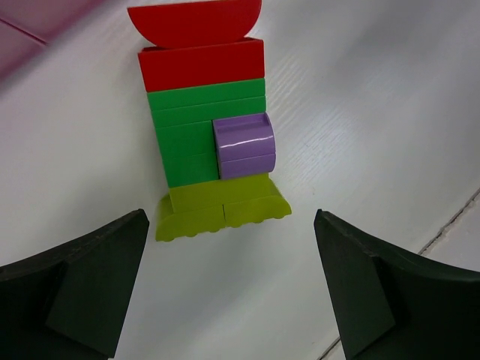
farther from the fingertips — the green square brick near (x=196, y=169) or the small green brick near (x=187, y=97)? small green brick
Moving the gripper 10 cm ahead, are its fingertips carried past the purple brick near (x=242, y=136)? Yes
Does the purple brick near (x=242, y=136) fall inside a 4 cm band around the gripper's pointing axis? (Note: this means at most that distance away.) Yes
